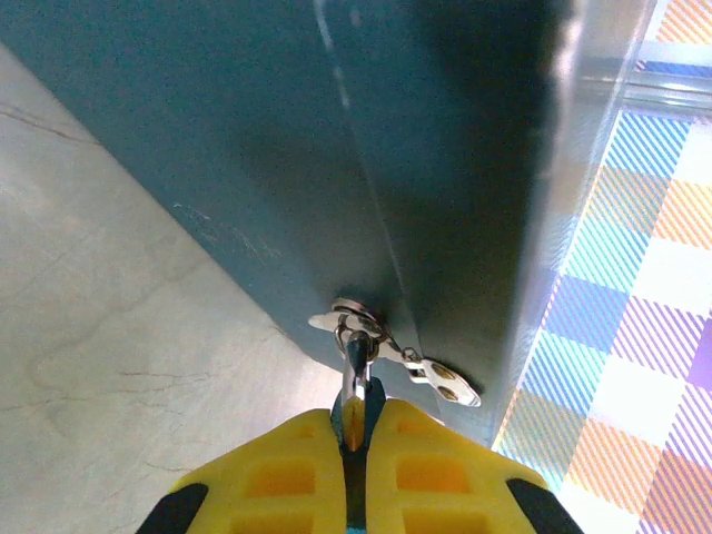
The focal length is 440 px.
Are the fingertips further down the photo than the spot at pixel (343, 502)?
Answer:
no
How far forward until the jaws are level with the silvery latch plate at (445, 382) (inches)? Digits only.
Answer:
0.5
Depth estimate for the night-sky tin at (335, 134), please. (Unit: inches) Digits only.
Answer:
1.9
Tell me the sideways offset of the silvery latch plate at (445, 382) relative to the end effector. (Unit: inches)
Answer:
right: 0.9
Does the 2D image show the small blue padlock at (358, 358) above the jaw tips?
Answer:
yes
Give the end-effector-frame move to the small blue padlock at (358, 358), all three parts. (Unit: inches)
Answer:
right: 0.0, up: 0.6, forward: 0.2
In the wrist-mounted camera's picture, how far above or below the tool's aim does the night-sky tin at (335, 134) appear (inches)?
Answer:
up: 2.5
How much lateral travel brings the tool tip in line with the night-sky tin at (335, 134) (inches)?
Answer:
left: 0.1
